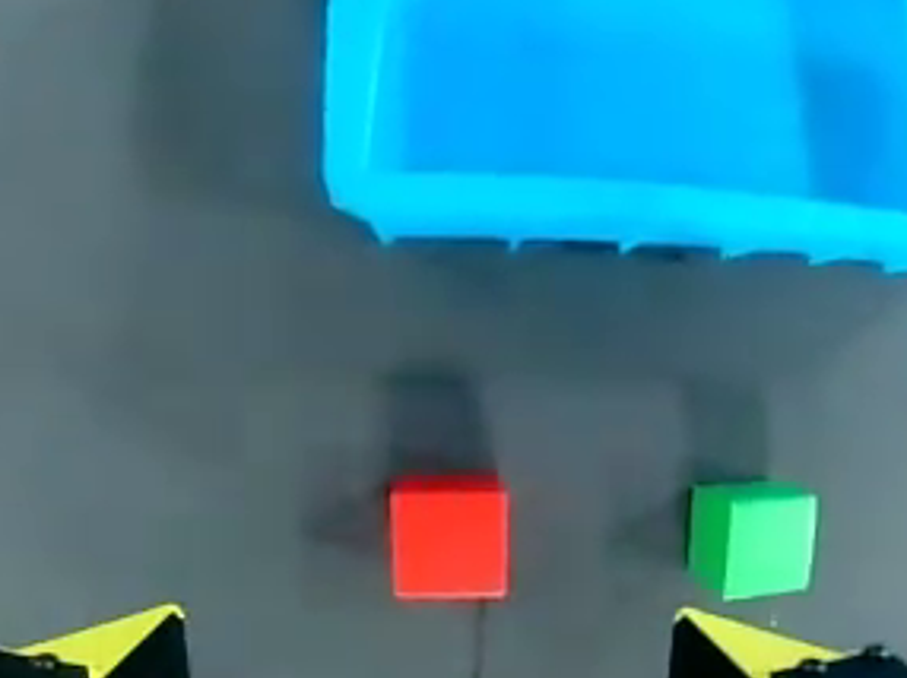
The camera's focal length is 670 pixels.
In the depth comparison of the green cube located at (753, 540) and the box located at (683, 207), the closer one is the box.
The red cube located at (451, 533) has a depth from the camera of 17 cm.
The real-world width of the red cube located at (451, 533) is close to 3 cm.
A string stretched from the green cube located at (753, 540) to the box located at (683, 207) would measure 10 cm.
